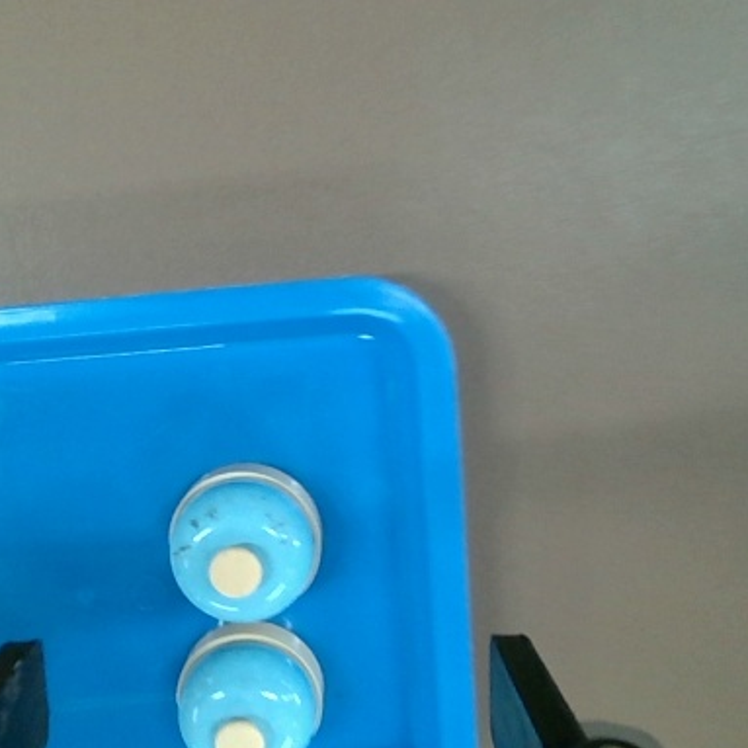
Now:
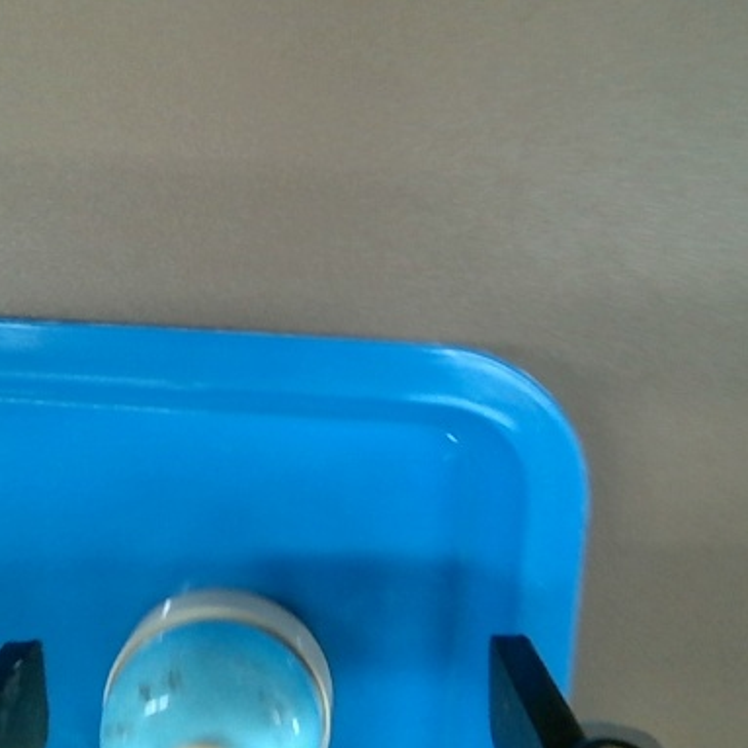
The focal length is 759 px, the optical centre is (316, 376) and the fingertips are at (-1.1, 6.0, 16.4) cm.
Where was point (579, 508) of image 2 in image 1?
[451, 382]
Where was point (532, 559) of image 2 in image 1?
[427, 428]
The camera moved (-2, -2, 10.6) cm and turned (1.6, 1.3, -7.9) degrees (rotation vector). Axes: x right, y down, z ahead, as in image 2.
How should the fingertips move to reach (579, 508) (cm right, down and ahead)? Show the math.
In image 1: (451, 382)
Lens distortion: small
Without the rotation = (451, 382) rotated by (-1.6, -1.3, 7.9) degrees = (430, 420)
Disparity in x = 430 - 579 = -149 px
Pixels from centre = 430 - 316 = 114 px
Depth = (focal length * move right - pixels from centre * move ahead) / disparity = (759 * (-2) - 114 * 10.6) / (-149) = (-1518 - 1208.4) / (-149) = -2726.4 / (-149) = 18.3 cm
Right of the camera = (x - centre x) * depth / focal length = (579 - 316) * 18.3 / 759 = 6.3 cm
Down from the camera = (y - centre y) * depth / focal length = (508 - 376) * 18.3 / 759 = 3.2 cm
From the fingertips = (right, down, depth) - fingertips = (6.3, 3.2, 18.3) - (-1.1, 6.0, 16.4) = (7.4, -2.8, 1.9) cm
Between the fingers? no
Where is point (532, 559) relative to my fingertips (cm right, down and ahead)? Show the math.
In image 1: (427, 428)
Lens distortion: small
Without the rotation = (427, 428) rotated by (-1.6, -1.3, 7.9) degrees = (400, 463)
Disparity in x = 400 - 532 = -132 px
Pixels from centre = 400 - 316 = 84 px
Depth = (focal length * move right - pixels from centre * move ahead) / disparity = (759 * (-2) - 84 * 10.6) / (-132) = (-1518 - 890.4) / (-132) = -2408.4 / (-132) = 18.2 cm
Right of the camera = (x - centre x) * depth / focal length = (532 - 316) * 18.2 / 759 = 5.2 cm
Down from the camera = (y - centre y) * depth / focal length = (559 - 376) * 18.2 / 759 = 4.4 cm
From the fingertips = (right, down, depth) - fingertips = (5.2, 4.4, 18.2) - (-1.1, 6.0, 16.4) = (6.3, -1.6, 1.8) cm
Between the fingers? no
